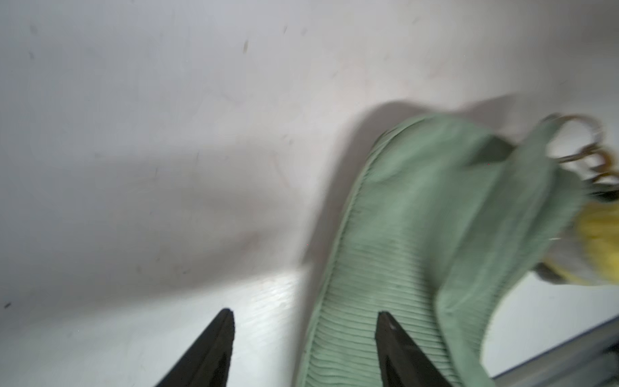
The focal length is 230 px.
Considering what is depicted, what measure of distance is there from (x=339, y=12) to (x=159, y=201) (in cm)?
17.2

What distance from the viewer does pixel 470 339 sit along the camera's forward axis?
0.161 m

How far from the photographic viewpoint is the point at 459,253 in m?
0.149

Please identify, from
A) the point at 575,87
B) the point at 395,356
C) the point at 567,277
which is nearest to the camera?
the point at 395,356

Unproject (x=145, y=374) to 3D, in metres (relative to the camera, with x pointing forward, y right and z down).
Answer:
(0.141, -0.102, 0.105)

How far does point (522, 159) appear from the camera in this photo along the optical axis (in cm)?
14.5

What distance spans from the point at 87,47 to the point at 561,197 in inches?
11.85

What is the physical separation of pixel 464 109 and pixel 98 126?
258mm

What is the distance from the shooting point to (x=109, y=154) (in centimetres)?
13.4

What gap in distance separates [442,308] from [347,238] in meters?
0.076

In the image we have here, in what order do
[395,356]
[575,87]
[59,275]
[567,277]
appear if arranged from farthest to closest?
1. [575,87]
2. [567,277]
3. [59,275]
4. [395,356]

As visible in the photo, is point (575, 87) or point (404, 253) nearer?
point (404, 253)

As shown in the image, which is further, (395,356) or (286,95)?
(286,95)

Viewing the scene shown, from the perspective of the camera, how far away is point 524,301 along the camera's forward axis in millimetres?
210

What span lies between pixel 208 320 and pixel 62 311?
3.17 inches

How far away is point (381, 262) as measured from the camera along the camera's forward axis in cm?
16.3

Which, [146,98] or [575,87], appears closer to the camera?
[146,98]

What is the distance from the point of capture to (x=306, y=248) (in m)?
0.161

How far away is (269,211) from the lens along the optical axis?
155 mm

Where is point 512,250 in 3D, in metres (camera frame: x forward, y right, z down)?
(0.148, 0.131, 0.034)

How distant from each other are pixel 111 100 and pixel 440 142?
22.2cm

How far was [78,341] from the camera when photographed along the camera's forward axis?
0.133 m

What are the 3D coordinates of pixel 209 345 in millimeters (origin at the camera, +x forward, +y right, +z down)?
(74, -32, 46)
